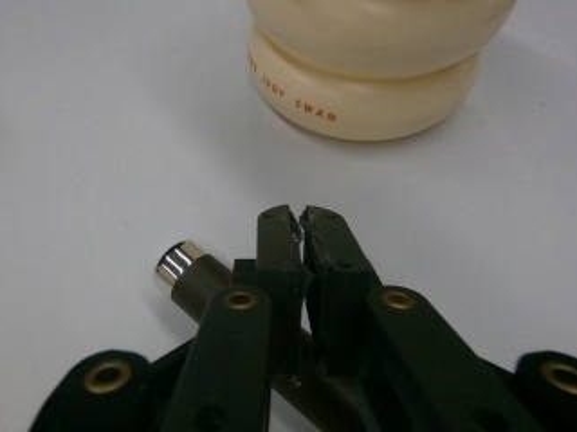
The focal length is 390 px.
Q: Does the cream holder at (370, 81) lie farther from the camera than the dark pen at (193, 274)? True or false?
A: True.
